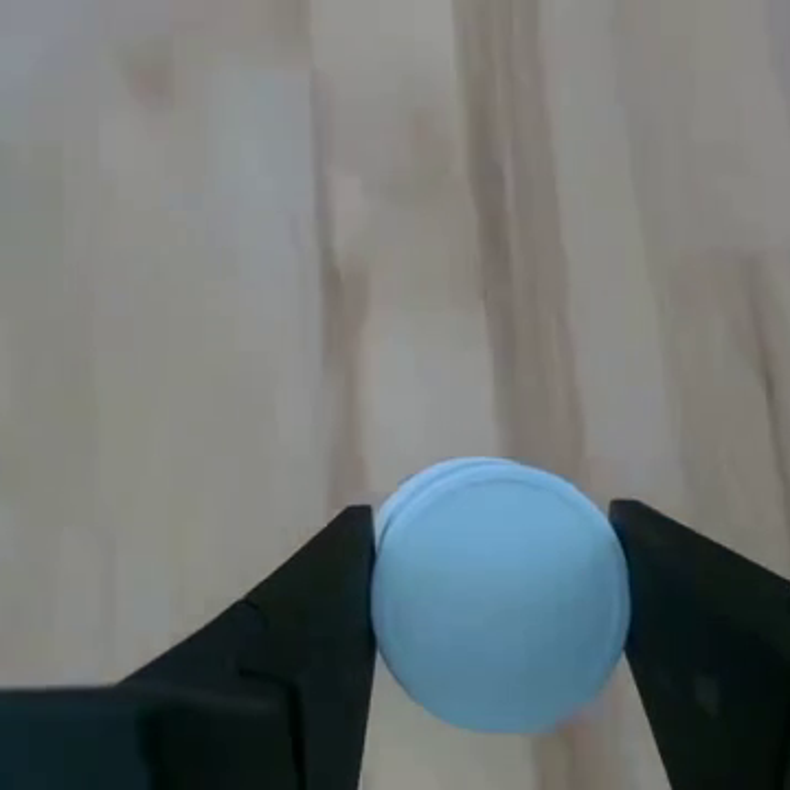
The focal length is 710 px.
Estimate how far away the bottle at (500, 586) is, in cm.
9.4
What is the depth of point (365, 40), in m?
0.23
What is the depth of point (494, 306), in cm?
20.1
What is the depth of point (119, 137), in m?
0.23
